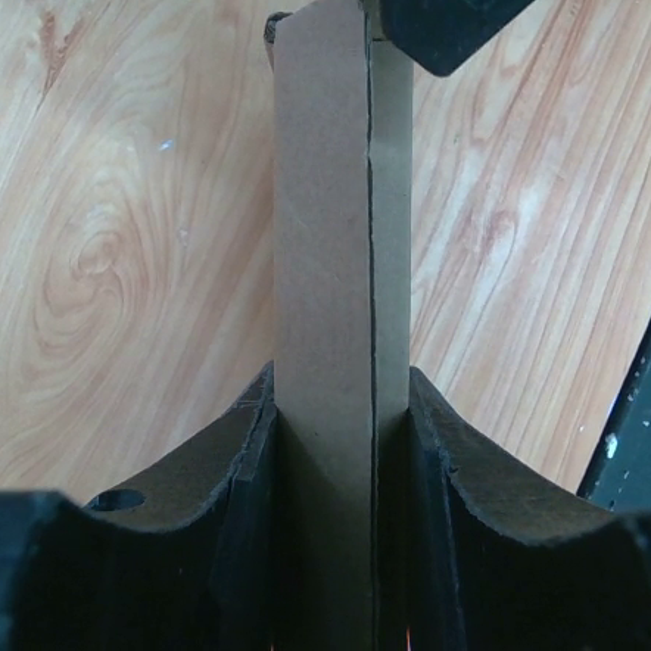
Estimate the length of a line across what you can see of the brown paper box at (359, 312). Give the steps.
Physical size: about 2.2 cm
Endpoints: (277, 314), (408, 312)
Size in the image = sqrt((408 - 277)^2 + (314 - 312)^2) = 131 px
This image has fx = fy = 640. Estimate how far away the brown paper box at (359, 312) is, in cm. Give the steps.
Distance = focal length * physical size / size in the image = 640 * 2.2 / 131 = 10.7 cm
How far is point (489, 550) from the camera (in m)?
0.054
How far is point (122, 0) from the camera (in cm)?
18.9
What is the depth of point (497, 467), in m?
0.089
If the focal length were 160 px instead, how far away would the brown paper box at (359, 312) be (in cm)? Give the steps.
Distance = focal length * physical size / size in the image = 160 * 2.2 / 131 = 2.7 cm
